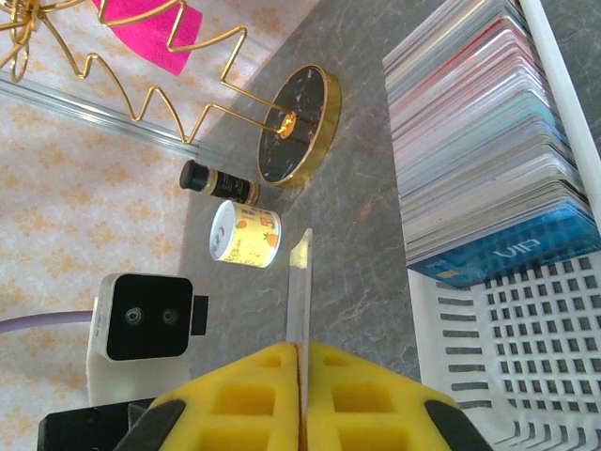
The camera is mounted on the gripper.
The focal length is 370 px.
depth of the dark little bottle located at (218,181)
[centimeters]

49.6 centimeters.

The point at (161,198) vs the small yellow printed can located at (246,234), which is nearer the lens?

The small yellow printed can located at (246,234).

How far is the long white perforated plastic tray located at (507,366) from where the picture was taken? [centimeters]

20.4 centimeters.

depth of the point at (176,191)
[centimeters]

88.6 centimeters.

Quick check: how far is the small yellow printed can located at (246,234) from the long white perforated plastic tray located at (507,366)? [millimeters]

295 millimeters.

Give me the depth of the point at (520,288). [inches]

8.1 inches.

